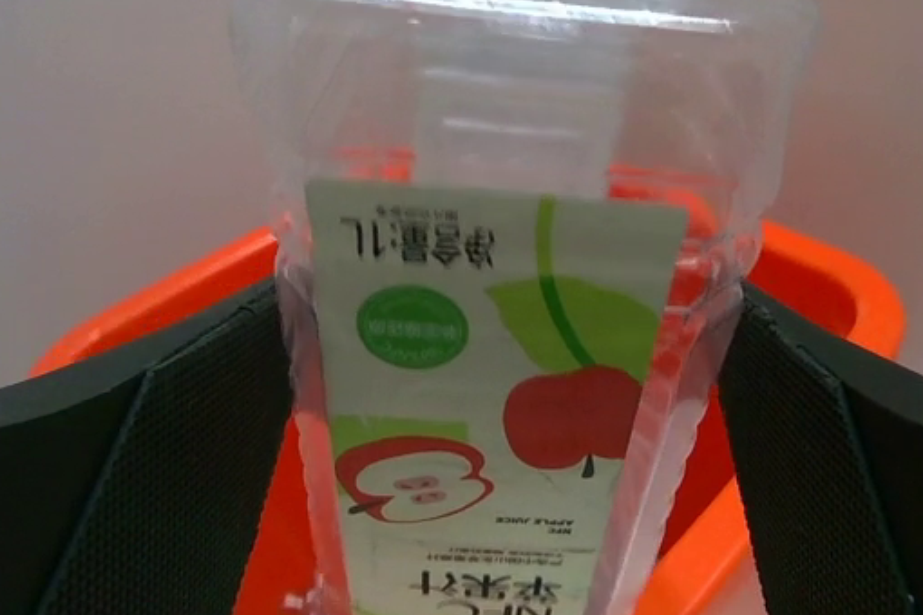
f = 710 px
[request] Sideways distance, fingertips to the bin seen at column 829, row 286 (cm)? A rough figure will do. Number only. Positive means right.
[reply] +13
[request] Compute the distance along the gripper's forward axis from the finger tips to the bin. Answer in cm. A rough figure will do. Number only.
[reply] 9
